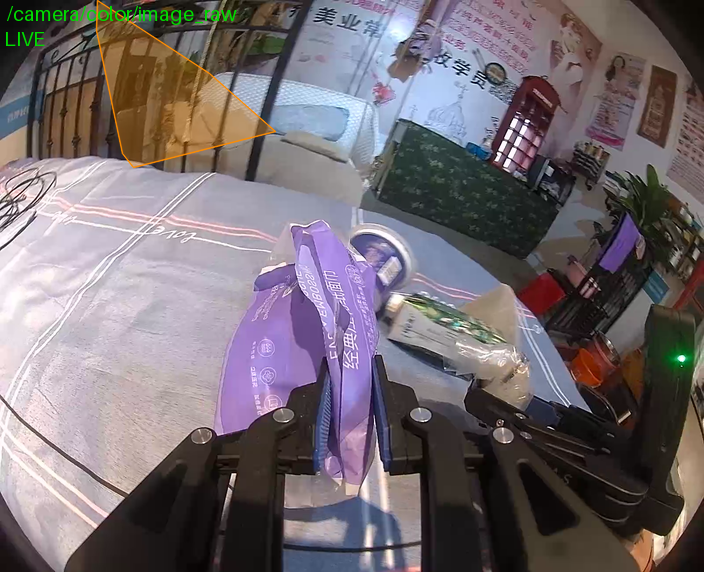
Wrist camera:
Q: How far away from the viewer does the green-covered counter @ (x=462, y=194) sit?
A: 6.8ft
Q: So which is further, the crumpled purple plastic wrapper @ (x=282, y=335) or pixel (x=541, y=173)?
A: Pixel (x=541, y=173)
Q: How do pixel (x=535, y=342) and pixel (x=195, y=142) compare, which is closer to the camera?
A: Pixel (x=535, y=342)
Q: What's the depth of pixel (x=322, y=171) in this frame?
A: 3.8ft
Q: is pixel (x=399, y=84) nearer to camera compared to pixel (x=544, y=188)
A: Yes
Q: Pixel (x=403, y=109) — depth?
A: 6.4ft
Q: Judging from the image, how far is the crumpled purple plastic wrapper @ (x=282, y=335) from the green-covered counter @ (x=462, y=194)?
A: 7.7ft
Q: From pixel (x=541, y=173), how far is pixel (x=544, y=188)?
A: 0.6ft
